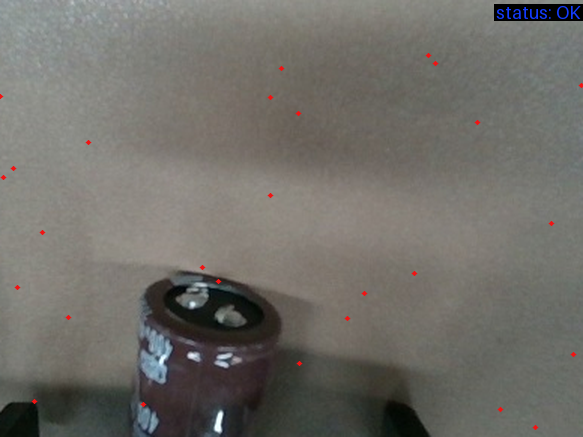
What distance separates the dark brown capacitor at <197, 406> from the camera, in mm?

112

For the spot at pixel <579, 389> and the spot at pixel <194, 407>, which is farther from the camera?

spot at pixel <579, 389>

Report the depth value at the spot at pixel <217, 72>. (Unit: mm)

120

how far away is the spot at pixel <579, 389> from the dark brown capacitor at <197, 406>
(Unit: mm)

91

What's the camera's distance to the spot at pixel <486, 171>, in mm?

126

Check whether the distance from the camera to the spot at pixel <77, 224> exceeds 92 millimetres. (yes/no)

yes

